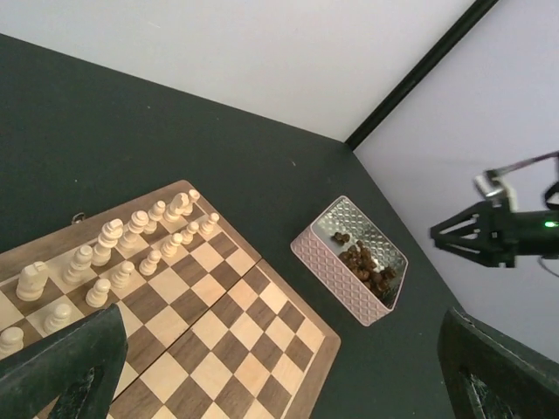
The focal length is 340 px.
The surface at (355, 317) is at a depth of five hundred six millimetres.
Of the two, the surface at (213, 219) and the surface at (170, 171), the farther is the surface at (170, 171).
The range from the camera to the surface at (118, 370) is ninety-three millimetres.
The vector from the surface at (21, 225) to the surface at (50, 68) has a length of two hundred seventy-seven millimetres.
